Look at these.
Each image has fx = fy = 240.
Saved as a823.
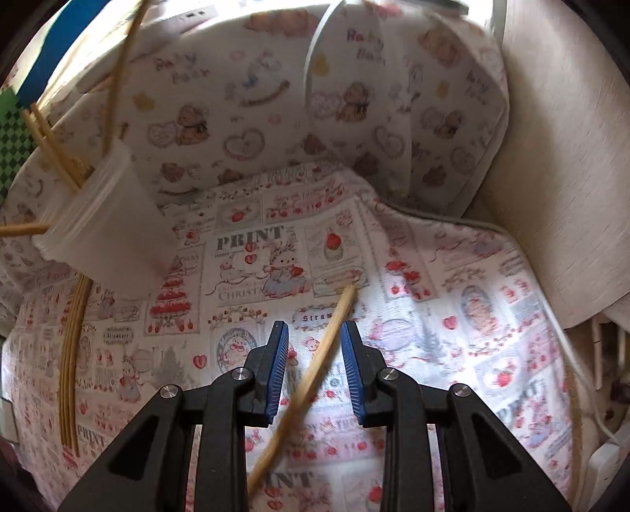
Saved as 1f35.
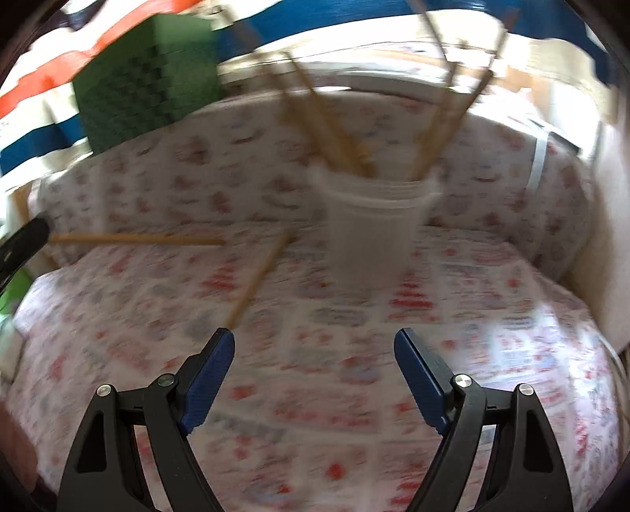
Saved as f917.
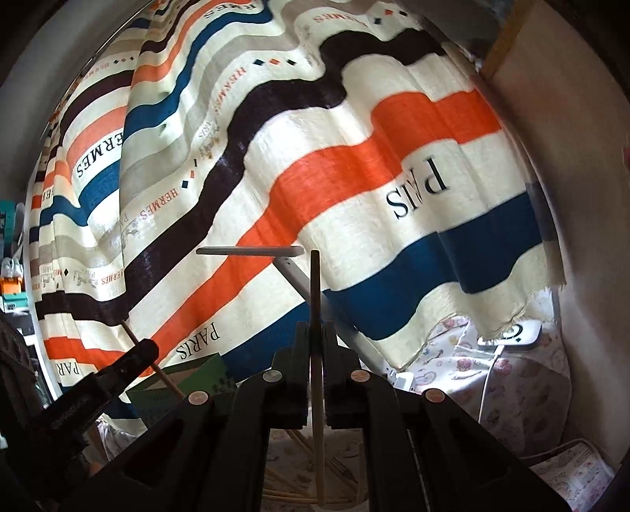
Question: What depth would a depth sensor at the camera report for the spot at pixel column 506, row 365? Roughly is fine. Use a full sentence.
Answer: The distance from the camera to the spot at pixel column 506, row 365 is 9 inches.

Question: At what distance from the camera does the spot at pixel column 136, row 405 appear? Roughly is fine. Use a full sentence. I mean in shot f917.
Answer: Relative to the camera, the spot at pixel column 136, row 405 sits at a depth of 12 inches.

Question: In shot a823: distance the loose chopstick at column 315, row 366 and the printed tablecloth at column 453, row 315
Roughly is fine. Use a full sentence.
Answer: As the crow flies, the loose chopstick at column 315, row 366 to the printed tablecloth at column 453, row 315 is 4 inches.

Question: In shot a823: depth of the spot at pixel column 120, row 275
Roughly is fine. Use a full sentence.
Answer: The camera's distance to the spot at pixel column 120, row 275 comes out to 5 inches.

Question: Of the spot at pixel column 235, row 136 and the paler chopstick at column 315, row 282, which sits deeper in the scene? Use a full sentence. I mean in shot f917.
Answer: In terms of distance to the camera, between the spot at pixel column 235, row 136 and the paler chopstick at column 315, row 282 the larger belongs to the spot at pixel column 235, row 136.

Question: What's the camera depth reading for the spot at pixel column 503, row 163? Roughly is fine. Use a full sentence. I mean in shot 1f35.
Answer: The z-distance from the camera to the spot at pixel column 503, row 163 is 7 inches.

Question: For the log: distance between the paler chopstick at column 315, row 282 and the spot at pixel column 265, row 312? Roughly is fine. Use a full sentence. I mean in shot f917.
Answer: The straight-line distance between the paler chopstick at column 315, row 282 and the spot at pixel column 265, row 312 is 10 inches.

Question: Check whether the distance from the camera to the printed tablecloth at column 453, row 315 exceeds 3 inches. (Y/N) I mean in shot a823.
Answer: Y

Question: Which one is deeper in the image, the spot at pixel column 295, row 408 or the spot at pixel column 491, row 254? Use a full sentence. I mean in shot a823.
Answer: Between the spot at pixel column 491, row 254 and the spot at pixel column 295, row 408, the more distant from the lens is the spot at pixel column 491, row 254.

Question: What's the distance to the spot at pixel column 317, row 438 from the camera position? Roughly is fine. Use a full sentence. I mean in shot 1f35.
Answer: The camera sees the spot at pixel column 317, row 438 at a depth of 5 inches.

